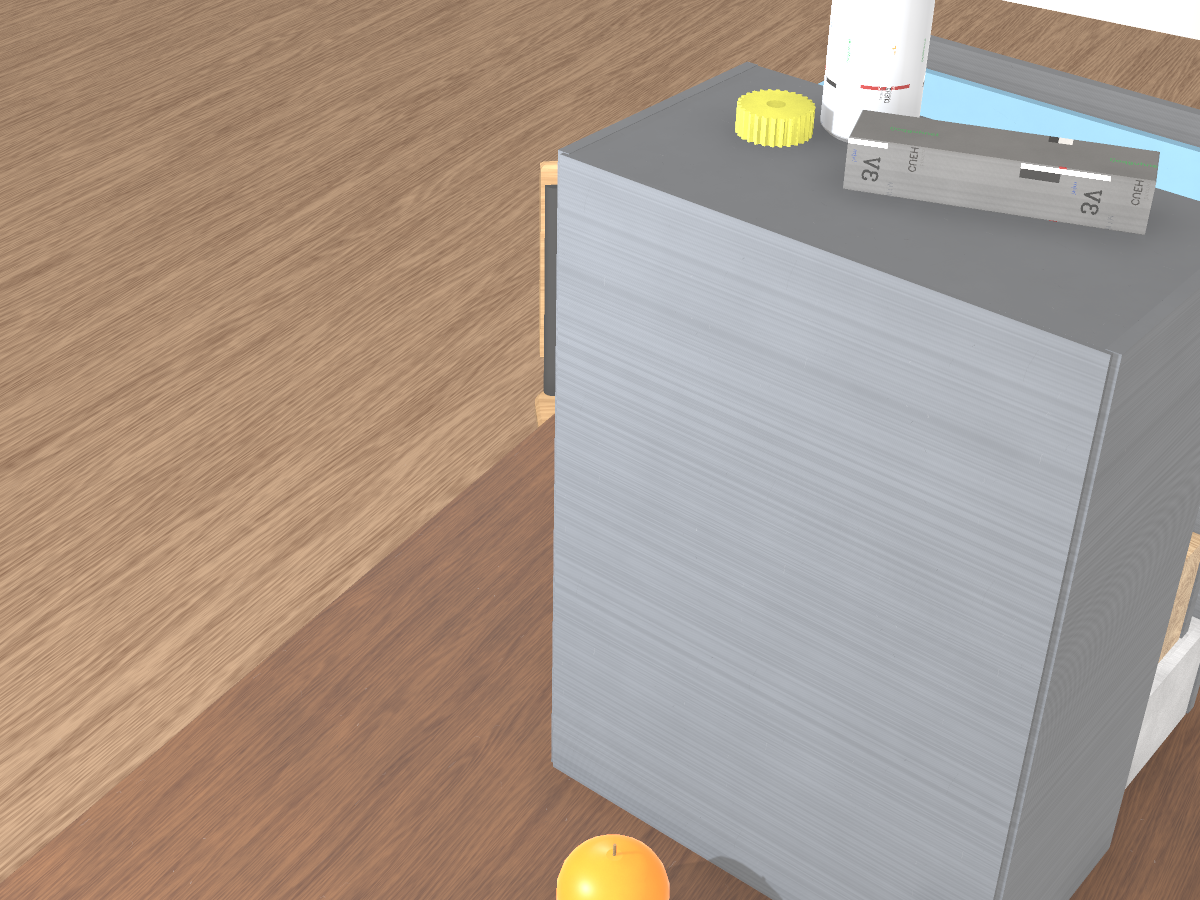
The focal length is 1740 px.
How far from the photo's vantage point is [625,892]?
4.068ft

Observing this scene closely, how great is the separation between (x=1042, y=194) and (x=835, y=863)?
50.7cm

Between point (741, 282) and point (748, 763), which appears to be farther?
point (748, 763)

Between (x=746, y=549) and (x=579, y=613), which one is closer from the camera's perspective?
(x=746, y=549)

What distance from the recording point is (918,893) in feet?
3.992

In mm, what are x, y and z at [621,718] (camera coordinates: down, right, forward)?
(209, 17, 1352)

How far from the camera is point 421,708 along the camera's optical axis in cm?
149.6

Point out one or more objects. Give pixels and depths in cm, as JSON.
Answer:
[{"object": "box", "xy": [1002, 171], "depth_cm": 106.3}]

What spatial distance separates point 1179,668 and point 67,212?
3473 mm

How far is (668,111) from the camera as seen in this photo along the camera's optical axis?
3.942 feet

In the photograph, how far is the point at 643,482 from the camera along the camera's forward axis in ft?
4.004

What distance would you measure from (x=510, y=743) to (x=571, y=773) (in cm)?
6.5

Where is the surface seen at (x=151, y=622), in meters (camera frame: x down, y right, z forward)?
(0.296, -0.771, 2.984)

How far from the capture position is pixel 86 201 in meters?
4.344

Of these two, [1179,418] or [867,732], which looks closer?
[1179,418]

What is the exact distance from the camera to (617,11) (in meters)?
5.590

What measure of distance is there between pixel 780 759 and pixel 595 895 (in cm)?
16.4

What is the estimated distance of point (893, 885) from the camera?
1230 mm
